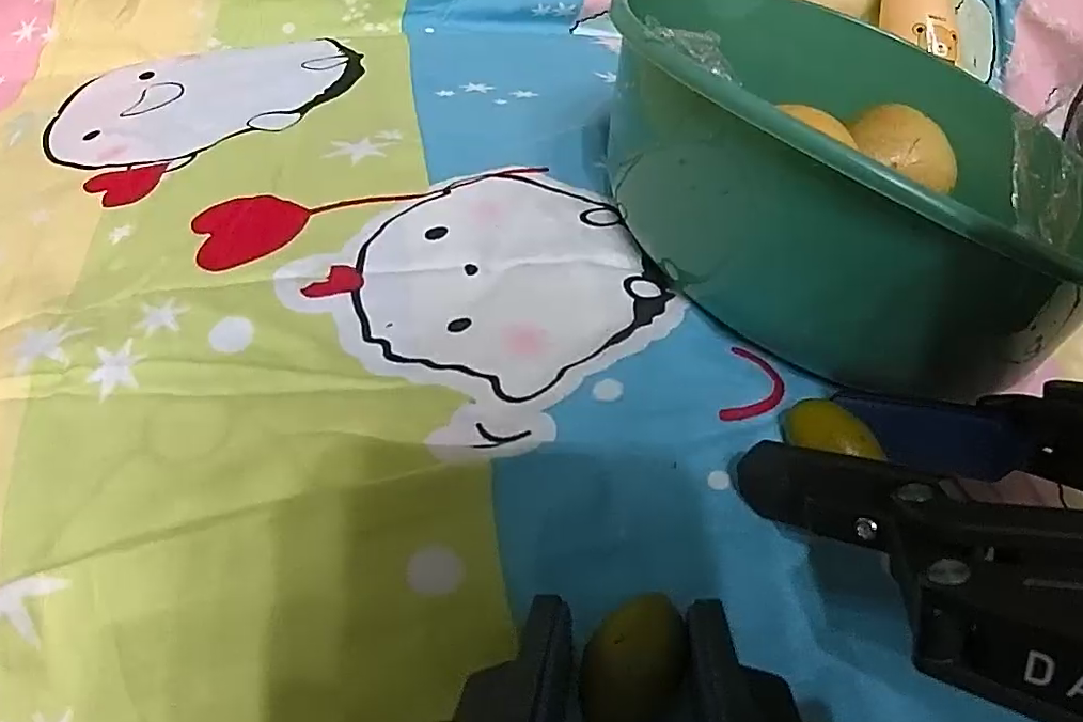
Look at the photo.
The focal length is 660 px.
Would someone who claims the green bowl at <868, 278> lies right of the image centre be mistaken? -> no
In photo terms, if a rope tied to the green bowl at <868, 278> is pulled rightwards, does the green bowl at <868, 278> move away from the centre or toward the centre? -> away from the centre
